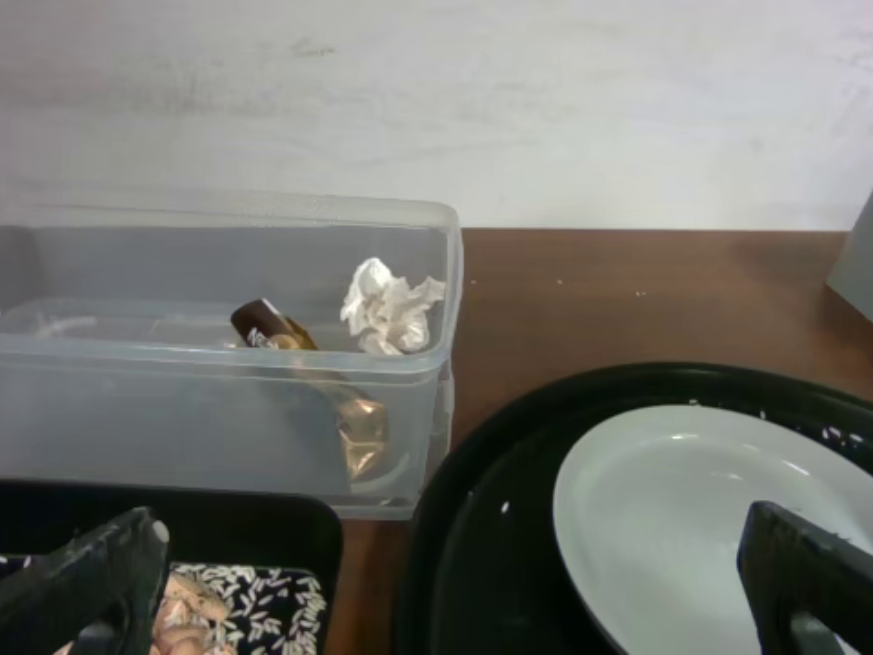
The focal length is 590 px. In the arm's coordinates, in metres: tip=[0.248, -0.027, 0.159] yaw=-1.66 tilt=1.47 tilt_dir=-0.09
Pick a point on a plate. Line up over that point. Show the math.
Plate: pixel (664, 473)
Where the gripper would land: below the image
Error right in the image ≈ 0.128 m
Error up in the image ≈ 0.181 m
Image right, in the arm's axes = (cos(yaw), sin(yaw)) = (cos(-1.66), sin(-1.66)) = (-0.089, -0.996)
Image up, in the arm's axes = (-sin(yaw), cos(yaw)) = (0.996, -0.089)
Move = error right * image right + error up * image up = 0.128 * (-0.089, -0.996) + 0.181 * (0.996, -0.089) = (0.169, -0.144) m
Goal = tip + move = (0.248, -0.027) + (0.169, -0.144) = (0.417, -0.171) m
Distance to move = sqrt(0.169^2 + (-0.144)^2) = 0.222 m
Lined up already (within 0.02 m)? 0.222 >= 0.02, so no
